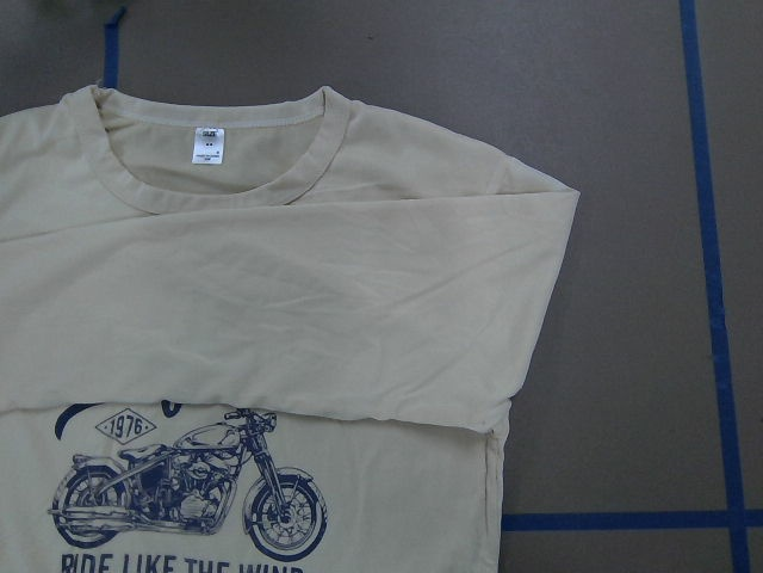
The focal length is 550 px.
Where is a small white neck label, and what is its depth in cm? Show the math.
Location: (210, 137)
Edges: (208, 128), (208, 164)
Apparent span = 164 - 128 = 36 px
True span: about 2.5 cm
Distance from the camera = focal length * true span / apparent span = 550 * 2.5 / 36 = 38.2 cm
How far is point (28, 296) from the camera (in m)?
0.372
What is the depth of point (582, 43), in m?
0.374
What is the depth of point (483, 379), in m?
0.335
